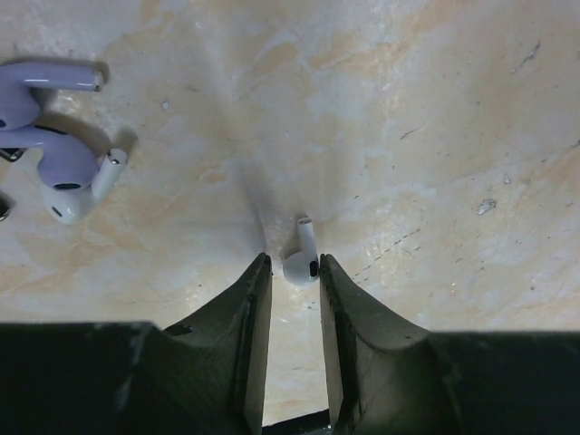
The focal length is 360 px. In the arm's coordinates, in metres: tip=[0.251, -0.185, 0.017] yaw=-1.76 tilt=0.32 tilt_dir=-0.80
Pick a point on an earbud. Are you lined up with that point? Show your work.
Earbud: pixel (301, 266)
Going straight down, the gripper lands at: (296, 263)
Error right in the picture ≈ 0.001 m
Error up in the picture ≈ 0.000 m
Picture right, in the arm's axes = (cos(yaw), sin(yaw)) = (cos(-1.76), sin(-1.76)) = (-0.188, -0.982)
Picture up, in the arm's axes = (-sin(yaw), cos(yaw)) = (0.982, -0.188)
Move = error right × picture right + error up × picture up = 0.001 × (-0.188, -0.982) + 0.000 × (0.982, -0.188) = (0.000, -0.001) m
Target = tip + move = (0.251, -0.185) + (0.000, -0.001) = (0.251, -0.186) m
Distance to move = √(0.000² + (-0.001)²) = 0.001 m
Lined up (within 0.02 m)? 0.001 < 0.02, so yes
